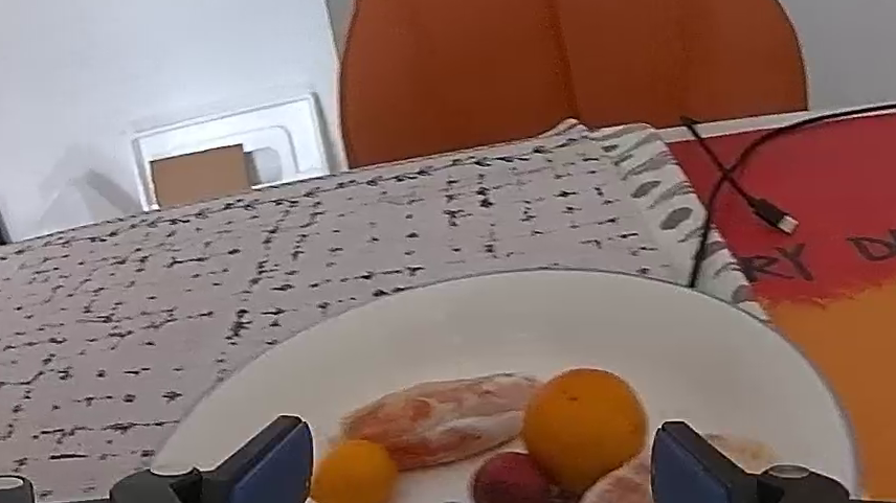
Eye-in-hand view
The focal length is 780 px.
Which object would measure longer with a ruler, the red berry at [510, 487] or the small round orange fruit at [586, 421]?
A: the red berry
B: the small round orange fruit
B
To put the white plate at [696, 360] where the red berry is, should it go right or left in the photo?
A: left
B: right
A
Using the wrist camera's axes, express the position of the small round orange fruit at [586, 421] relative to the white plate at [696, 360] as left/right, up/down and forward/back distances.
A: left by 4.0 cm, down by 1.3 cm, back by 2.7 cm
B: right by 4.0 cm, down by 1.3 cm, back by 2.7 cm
A
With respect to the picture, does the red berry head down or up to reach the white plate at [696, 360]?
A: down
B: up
B
